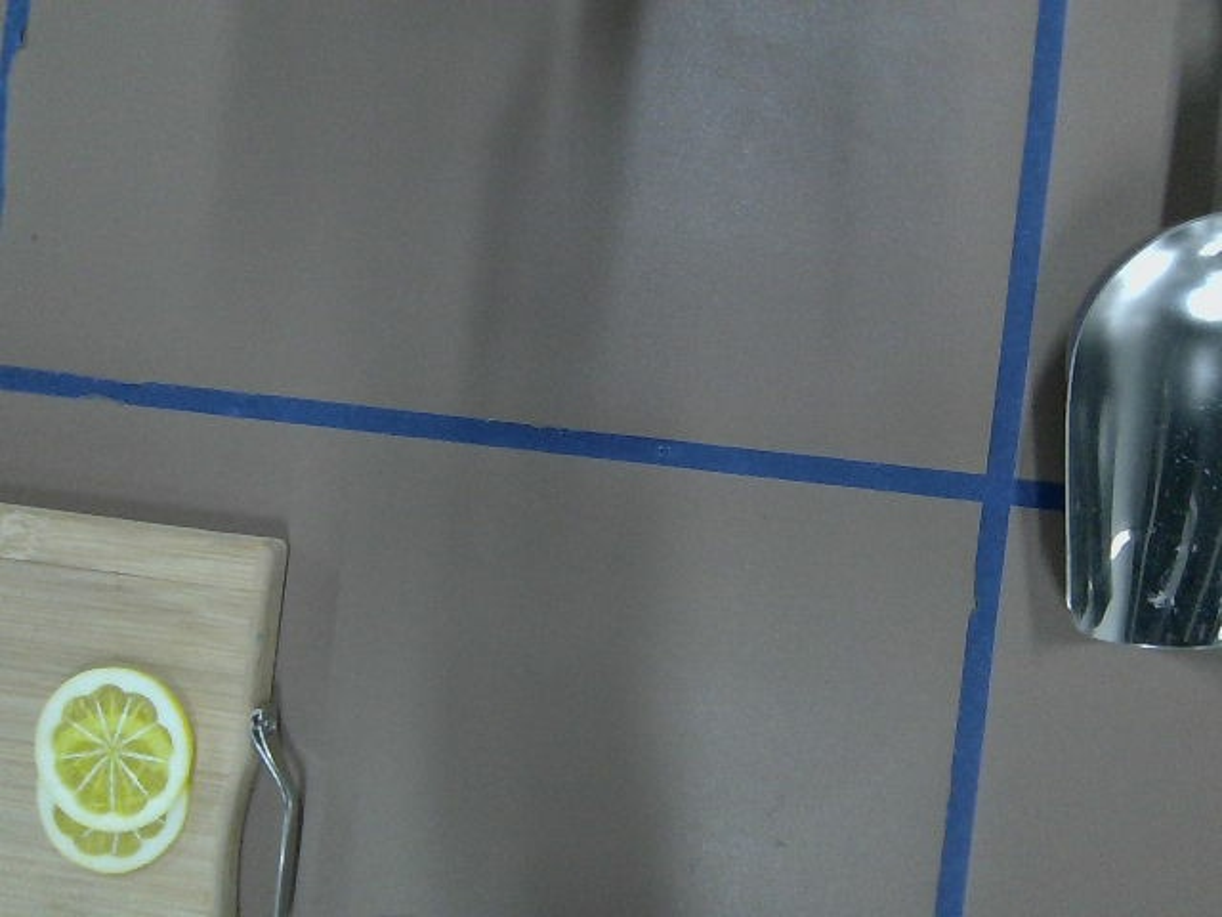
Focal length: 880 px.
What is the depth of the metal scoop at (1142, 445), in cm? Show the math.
Real size: about 13.2 cm
Edges: (1142, 245), (1142, 644)
Size in pixels = 644 - 245 = 399 px
Distance from the camera = focal length * real size / size in pixels = 880 * 13.2 / 399 = 29.1 cm
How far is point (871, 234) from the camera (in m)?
0.319
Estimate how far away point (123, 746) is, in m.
0.315
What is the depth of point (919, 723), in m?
0.316
